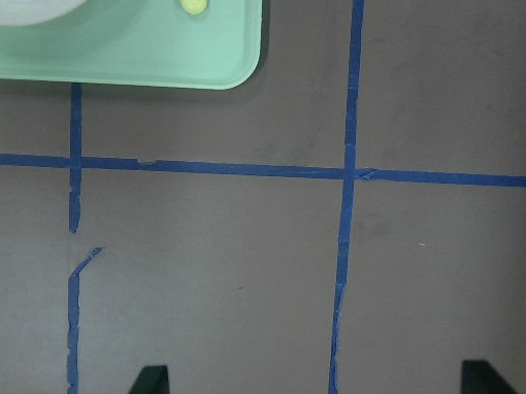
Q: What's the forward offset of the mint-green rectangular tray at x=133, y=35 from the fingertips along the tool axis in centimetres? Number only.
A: 26.5
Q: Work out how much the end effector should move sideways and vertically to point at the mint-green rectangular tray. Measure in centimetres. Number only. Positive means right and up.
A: (-13.6, +17.3)
